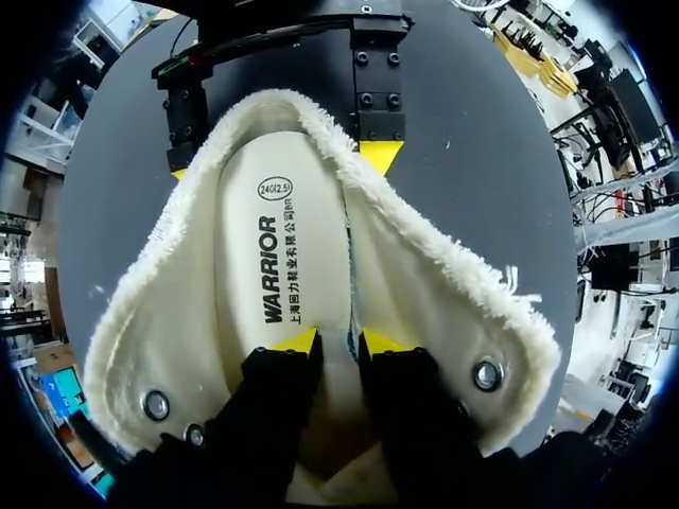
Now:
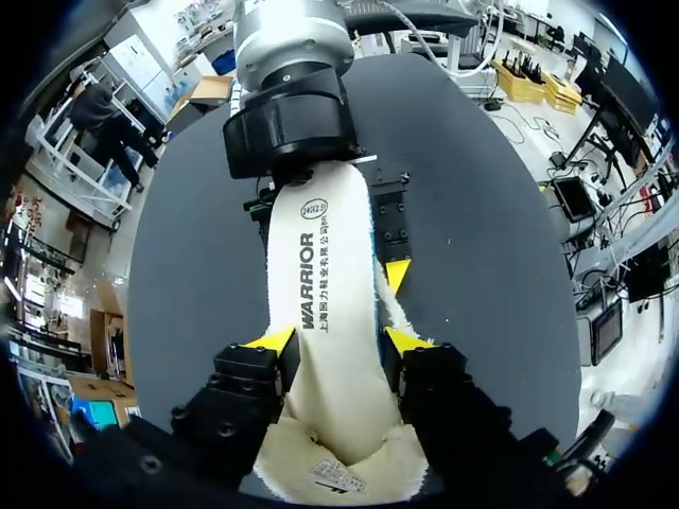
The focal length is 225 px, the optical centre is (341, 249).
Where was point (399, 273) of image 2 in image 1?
[381, 165]
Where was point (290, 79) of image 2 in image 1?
out of view
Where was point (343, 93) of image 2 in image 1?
out of view
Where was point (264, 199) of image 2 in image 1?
[180, 58]
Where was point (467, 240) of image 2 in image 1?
[472, 151]
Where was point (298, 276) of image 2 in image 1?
moved
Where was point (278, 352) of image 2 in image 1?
on the gripper
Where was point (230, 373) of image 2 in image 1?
on the gripper
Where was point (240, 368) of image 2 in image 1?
on the gripper
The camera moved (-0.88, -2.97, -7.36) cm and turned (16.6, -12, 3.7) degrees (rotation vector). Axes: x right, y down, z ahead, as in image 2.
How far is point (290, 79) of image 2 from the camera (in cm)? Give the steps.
In image 1: out of view, so can't triangulate
Depth ~ 11.6 cm
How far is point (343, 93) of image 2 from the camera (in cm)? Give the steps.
In image 1: out of view, so can't triangulate
Depth ~ 11.9 cm
